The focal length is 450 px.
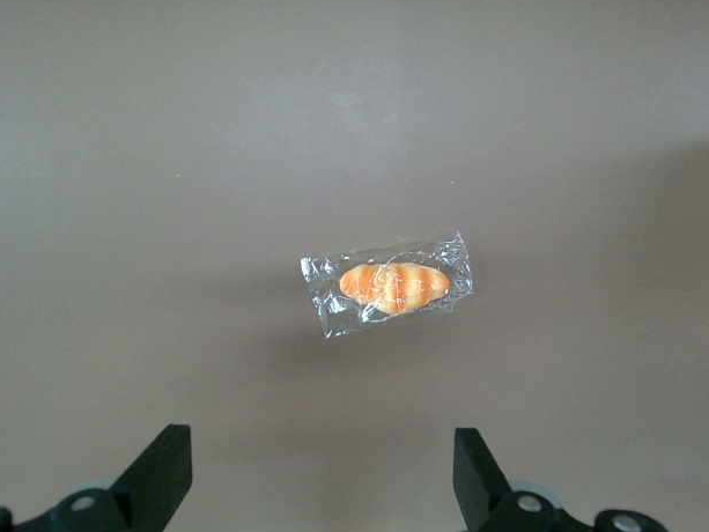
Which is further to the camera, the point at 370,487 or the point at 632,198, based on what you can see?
the point at 370,487

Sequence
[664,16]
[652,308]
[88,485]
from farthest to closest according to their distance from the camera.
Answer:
[88,485] > [652,308] > [664,16]

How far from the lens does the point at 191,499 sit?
0.646 metres

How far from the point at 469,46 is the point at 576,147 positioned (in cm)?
17.9

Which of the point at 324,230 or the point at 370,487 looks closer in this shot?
the point at 324,230

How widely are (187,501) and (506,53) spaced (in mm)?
735

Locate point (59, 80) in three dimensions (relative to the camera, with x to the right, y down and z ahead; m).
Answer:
(-0.349, -0.219, 0.526)

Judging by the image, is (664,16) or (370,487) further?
(370,487)

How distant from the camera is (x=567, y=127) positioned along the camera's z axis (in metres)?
0.542

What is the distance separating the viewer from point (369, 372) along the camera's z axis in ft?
1.990

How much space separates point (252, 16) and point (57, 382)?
0.538 metres

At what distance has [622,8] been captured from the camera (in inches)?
20.29

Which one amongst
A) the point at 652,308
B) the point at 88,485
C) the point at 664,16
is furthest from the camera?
the point at 88,485

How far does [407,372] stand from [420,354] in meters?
0.031

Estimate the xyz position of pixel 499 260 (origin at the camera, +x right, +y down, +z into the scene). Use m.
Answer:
(0.185, -0.007, 0.576)

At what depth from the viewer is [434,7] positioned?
51.4cm

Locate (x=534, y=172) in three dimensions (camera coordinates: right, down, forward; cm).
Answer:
(22.3, -11.5, 55.3)

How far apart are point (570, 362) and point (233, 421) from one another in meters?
0.470

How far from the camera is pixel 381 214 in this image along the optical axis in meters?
0.562

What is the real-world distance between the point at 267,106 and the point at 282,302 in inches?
9.55

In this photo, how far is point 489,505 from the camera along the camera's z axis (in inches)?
4.36

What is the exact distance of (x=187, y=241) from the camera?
56.7 centimetres

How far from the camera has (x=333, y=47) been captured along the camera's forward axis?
1.713ft
